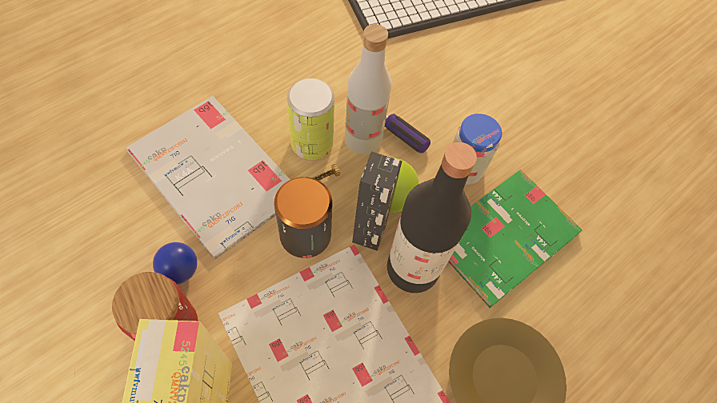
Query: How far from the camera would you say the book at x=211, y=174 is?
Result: about 821 mm
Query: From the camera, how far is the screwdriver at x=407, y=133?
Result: about 857 mm
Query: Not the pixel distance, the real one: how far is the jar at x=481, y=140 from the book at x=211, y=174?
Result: about 395 mm
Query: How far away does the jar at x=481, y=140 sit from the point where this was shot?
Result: about 760 mm
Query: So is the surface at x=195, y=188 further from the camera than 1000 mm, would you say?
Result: no
